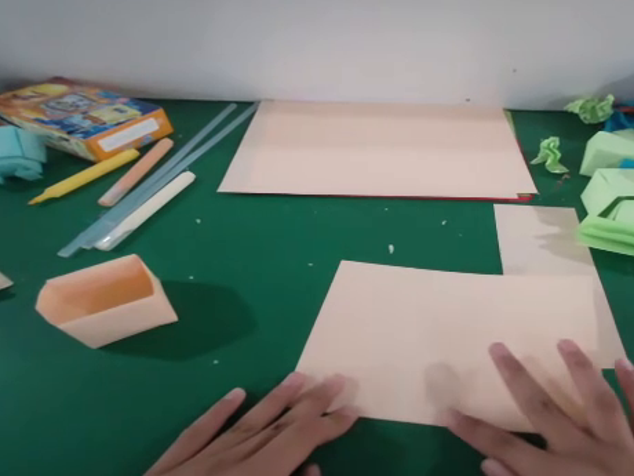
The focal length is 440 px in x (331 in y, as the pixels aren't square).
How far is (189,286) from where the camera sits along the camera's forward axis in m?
0.398

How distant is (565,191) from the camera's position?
1.378 ft

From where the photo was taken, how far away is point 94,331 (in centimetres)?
34.7

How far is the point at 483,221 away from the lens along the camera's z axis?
407mm

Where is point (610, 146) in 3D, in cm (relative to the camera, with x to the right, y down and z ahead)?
(30.7, -12.8, 39.8)

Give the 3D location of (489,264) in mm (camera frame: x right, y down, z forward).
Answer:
(150, 33, 369)

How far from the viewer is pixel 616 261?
352 millimetres

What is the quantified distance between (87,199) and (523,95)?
507 mm

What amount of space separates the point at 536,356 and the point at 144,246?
0.342 metres

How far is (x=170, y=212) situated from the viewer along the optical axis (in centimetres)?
46.0

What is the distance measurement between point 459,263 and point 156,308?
0.230 metres

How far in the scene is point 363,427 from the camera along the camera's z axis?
0.297 m

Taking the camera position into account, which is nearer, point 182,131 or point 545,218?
point 545,218

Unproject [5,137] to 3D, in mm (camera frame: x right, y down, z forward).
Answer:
(-267, -124, 485)

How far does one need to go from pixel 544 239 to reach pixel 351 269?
184 millimetres

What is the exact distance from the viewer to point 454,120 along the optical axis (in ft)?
1.699

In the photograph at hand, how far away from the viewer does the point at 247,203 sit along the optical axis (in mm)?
459

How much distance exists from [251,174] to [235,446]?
31.4cm

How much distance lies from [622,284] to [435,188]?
217 millimetres
